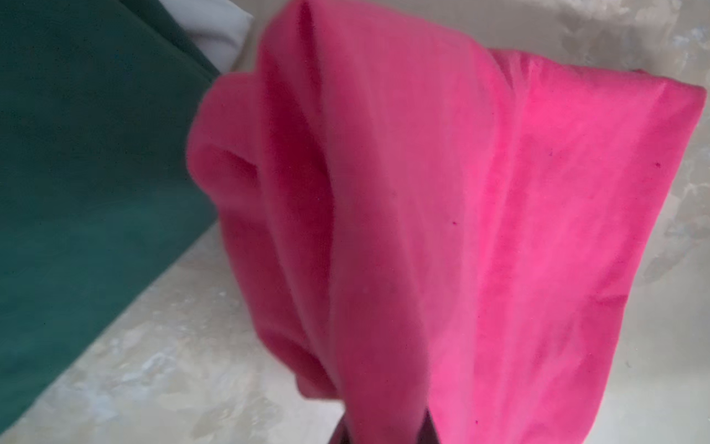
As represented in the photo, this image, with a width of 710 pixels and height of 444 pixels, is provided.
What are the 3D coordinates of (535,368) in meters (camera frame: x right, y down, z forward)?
(0.101, 0.075, 0.205)

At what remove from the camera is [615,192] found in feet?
0.591

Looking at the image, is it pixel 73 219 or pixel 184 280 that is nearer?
pixel 73 219

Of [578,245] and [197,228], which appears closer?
[197,228]

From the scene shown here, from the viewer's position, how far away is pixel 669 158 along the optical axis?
0.173 metres

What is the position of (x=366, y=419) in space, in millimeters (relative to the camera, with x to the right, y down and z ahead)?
(2, 32, 68)

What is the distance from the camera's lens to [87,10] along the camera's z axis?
0.363ft

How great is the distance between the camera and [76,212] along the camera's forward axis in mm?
131

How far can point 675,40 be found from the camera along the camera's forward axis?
0.175 m

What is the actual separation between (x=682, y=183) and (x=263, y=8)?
9.63 inches

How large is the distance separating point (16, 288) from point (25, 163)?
0.129ft

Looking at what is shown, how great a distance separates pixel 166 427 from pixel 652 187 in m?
0.285

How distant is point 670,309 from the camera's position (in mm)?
222

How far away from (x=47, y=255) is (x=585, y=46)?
0.242 meters

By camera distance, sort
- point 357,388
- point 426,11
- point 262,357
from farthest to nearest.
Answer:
point 262,357, point 426,11, point 357,388

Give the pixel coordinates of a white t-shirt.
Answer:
(197,9)

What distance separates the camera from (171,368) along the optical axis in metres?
0.214

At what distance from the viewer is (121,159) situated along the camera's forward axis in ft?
0.419
